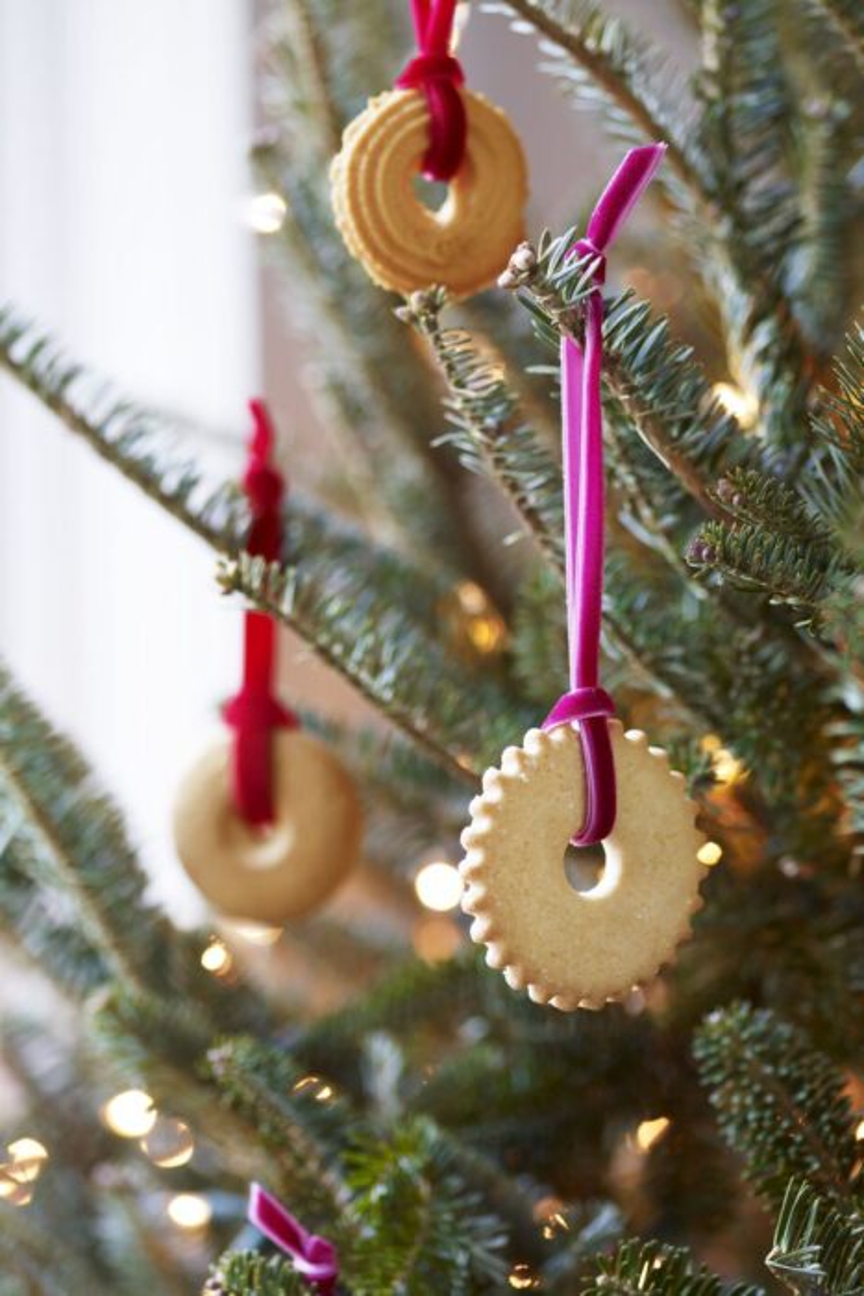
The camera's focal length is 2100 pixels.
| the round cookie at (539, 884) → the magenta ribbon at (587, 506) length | 8.4cm |
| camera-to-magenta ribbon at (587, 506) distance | 46.4cm |
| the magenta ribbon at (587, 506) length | 15.4cm |
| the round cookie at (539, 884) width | 6.4cm |
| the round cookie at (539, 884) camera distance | 46.3cm |
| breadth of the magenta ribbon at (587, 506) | 0.7cm |
